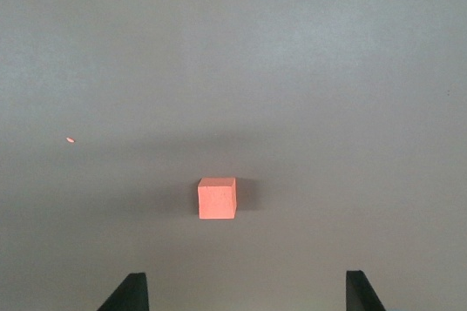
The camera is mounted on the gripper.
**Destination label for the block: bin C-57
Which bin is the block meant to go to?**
Bin C-57

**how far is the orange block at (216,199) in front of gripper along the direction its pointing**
42.4 centimetres forward.

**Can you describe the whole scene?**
A single orange-pink block rests on a mostly bare grey surface, casting soft shadows to its sides. A tiny orange fleck lies off to the upper left of the block. The tips of two dark gripper fingers show at the bottom of the picture.

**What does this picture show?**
A small orange-pink block sits on a plain grey surface, with two dark gripper fingers at the bottom edge.

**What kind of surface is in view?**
It is a plain, smooth grey surface.

